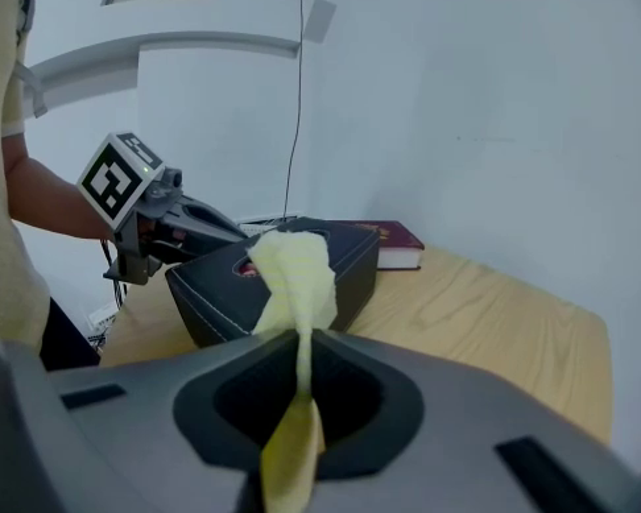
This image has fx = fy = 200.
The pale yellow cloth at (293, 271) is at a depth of 11 cm.
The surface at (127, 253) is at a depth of 15 cm.
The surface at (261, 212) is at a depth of 87 cm.
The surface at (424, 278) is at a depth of 32 cm.
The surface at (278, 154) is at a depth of 79 cm.
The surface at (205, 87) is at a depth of 51 cm.
